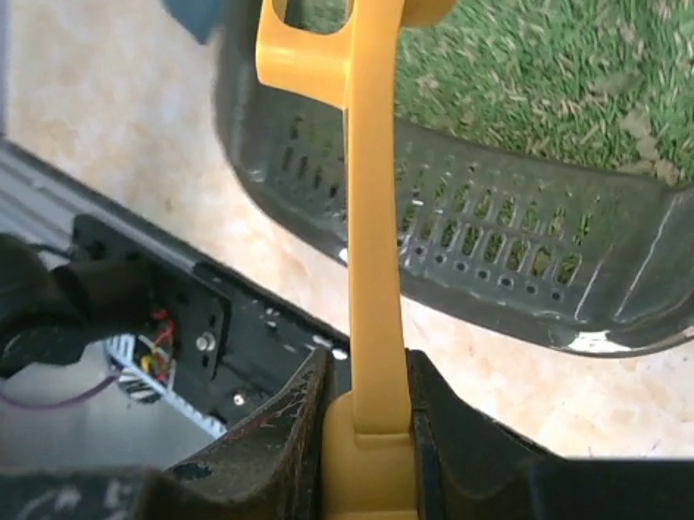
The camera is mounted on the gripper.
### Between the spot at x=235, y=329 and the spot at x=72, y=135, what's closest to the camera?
the spot at x=235, y=329

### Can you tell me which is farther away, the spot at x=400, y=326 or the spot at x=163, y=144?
the spot at x=163, y=144

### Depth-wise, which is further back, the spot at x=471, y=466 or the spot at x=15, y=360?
the spot at x=15, y=360

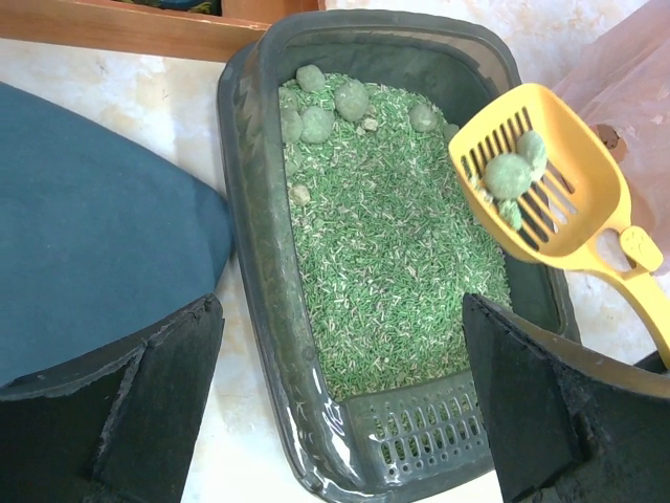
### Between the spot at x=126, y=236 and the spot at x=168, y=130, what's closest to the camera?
the spot at x=126, y=236

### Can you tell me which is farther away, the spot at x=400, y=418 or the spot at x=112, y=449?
the spot at x=400, y=418

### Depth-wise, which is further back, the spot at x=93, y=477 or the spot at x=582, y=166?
the spot at x=582, y=166

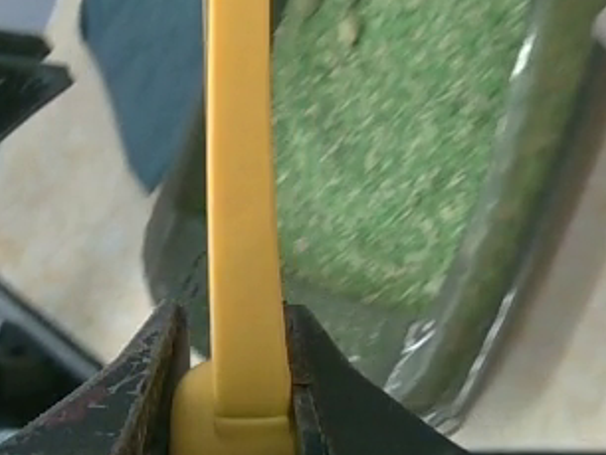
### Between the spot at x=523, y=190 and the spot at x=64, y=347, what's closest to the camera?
the spot at x=523, y=190

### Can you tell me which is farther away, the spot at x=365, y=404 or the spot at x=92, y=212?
the spot at x=92, y=212

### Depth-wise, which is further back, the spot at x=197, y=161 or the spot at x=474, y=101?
the spot at x=197, y=161

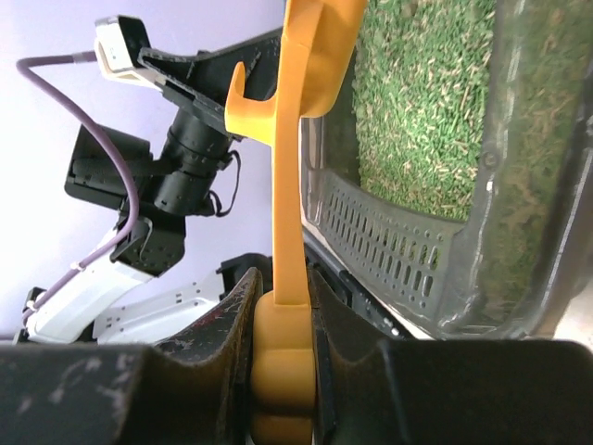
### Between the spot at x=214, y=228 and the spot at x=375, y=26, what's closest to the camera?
the spot at x=375, y=26

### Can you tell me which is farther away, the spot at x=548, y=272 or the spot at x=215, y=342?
the spot at x=548, y=272

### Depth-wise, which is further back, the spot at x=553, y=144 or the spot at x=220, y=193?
the spot at x=220, y=193

